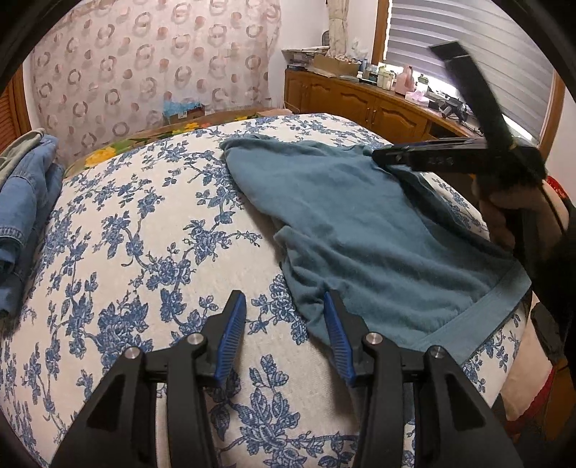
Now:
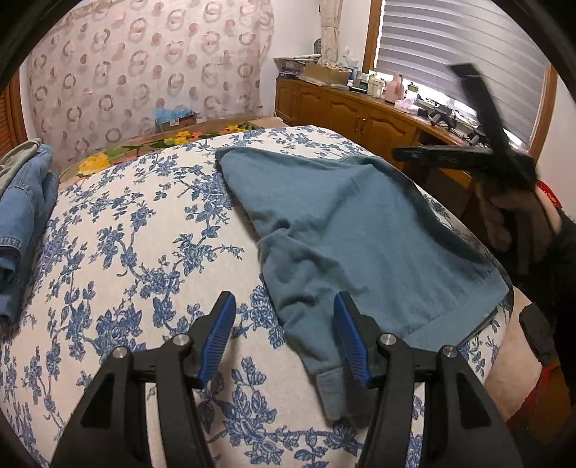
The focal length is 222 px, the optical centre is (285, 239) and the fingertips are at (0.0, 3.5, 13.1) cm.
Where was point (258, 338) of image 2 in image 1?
[279, 333]
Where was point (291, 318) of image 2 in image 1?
[313, 313]
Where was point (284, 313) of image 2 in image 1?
[304, 308]
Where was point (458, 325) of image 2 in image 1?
[481, 320]
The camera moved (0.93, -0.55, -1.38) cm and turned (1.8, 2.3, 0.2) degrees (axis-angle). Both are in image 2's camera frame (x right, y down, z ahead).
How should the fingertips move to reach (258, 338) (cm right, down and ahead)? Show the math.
Match in image 1: (279, 333)
Lens distortion: too large to triangulate
Depth by eye ≈ 12.9 cm
Right of the camera ≈ -1.7 cm
Down from the camera ≈ 6.2 cm
From the fingertips = (right, down, depth) − fingertips = (-1.7, 6.2, 12.9) − (0.0, 3.5, 13.1) = (-1.7, 2.7, -0.2) cm
If I closed now, would that point be between the fingertips? no
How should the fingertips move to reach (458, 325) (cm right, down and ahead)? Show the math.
Match in image 1: (481, 320)
Lens distortion: too large to triangulate
Depth by eye ≈ 12.4 cm
Right of the camera ≈ 13.6 cm
Down from the camera ≈ 6.8 cm
From the fingertips = (right, down, depth) − fingertips = (13.6, 6.8, 12.4) − (0.0, 3.5, 13.1) = (13.6, 3.3, -0.7) cm
If I closed now, would that point be between the fingertips? no
